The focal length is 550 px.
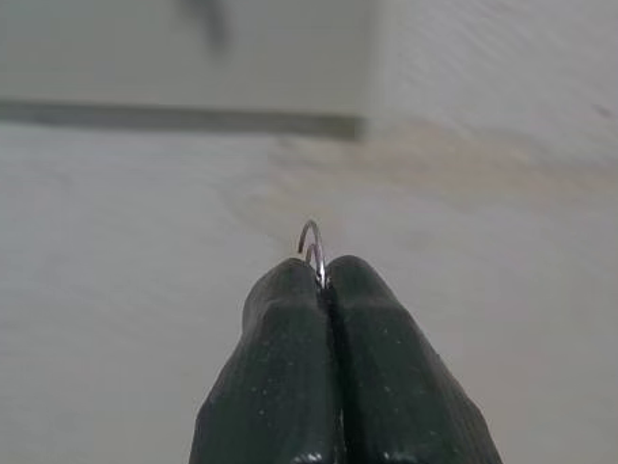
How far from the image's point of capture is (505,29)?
0.227m

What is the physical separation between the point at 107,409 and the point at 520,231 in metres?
0.243

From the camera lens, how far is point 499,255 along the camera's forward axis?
0.267 metres

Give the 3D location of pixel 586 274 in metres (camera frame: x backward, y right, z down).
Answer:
(-0.269, 0.131, 0.021)

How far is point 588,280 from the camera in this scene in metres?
0.270

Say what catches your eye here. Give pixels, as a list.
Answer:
- thin metal ring (313,244)

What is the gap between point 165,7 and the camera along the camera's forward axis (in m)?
0.223

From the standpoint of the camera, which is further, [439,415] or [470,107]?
[470,107]

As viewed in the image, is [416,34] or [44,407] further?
[44,407]

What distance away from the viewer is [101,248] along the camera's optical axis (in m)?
0.270

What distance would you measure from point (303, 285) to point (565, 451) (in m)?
0.290

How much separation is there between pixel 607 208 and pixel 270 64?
16.3 cm

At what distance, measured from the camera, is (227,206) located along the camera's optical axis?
0.852 ft

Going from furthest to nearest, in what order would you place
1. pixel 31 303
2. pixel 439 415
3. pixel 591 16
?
1. pixel 31 303
2. pixel 591 16
3. pixel 439 415

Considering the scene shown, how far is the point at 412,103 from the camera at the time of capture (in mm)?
239

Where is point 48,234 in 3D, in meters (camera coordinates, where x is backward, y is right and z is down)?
(-0.268, -0.132, 0.001)

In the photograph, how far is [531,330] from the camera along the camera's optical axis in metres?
0.281

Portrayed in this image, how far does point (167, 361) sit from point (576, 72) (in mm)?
238
